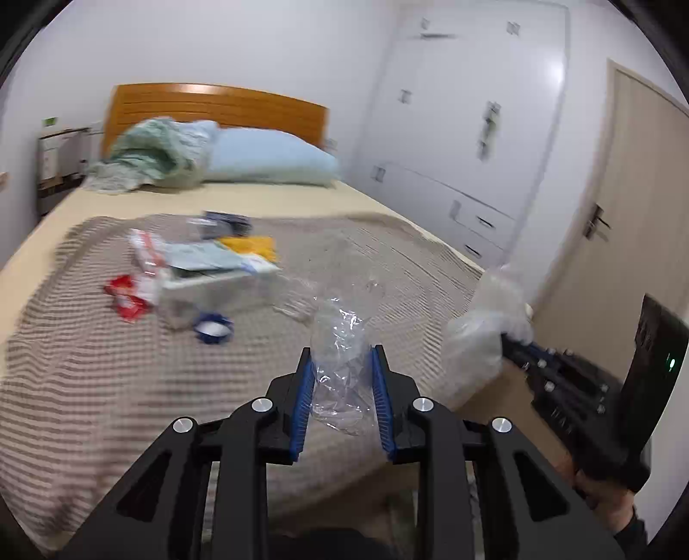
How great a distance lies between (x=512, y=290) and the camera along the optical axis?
6.94 inches

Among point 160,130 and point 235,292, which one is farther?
point 160,130

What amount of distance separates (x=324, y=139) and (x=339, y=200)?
1.066 m

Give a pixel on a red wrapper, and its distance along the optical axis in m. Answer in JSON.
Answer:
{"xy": [125, 297], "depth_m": 0.318}

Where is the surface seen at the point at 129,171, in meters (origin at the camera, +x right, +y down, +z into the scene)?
(-0.837, -0.464, 0.717)

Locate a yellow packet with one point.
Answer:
[253, 247]

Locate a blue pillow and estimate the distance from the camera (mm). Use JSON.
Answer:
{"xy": [271, 163], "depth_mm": 1230}

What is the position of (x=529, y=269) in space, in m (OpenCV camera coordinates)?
(1.040, -0.108, 1.203)

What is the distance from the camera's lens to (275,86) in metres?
1.541

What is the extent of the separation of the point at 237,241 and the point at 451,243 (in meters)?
1.460

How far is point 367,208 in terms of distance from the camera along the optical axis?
1300mm

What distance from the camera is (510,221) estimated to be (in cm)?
126.2

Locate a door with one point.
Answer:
[624, 216]

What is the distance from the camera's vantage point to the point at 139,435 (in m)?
0.182

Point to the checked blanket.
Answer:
(108, 379)

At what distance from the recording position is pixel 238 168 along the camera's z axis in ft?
3.710

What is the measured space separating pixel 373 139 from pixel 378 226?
1.464m

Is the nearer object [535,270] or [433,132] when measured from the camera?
[535,270]

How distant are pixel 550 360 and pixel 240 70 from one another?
2184 mm

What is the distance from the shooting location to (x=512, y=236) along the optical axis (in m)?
1.270

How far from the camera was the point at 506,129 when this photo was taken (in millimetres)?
1139

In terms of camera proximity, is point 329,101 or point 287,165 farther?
point 329,101

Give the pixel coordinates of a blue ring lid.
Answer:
(213, 329)
